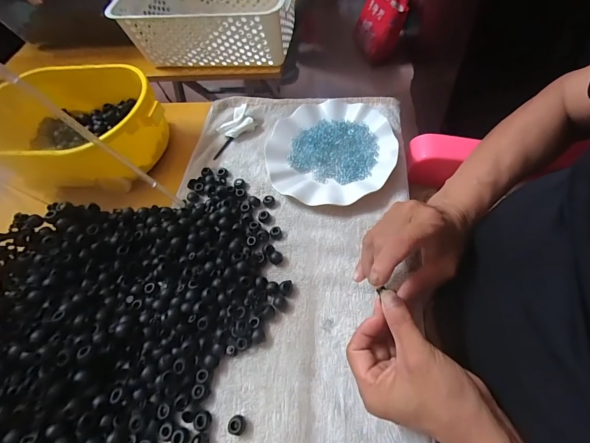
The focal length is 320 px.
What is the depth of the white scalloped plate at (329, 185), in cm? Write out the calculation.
Opposite edges: (264, 153), (398, 153)
True size ≈ 19.6 cm
Size in pixels = 398 - 264 = 134 px
Depth = focal length × true size / size in pixels = 320 × 19.6 / 134 = 46.8 cm
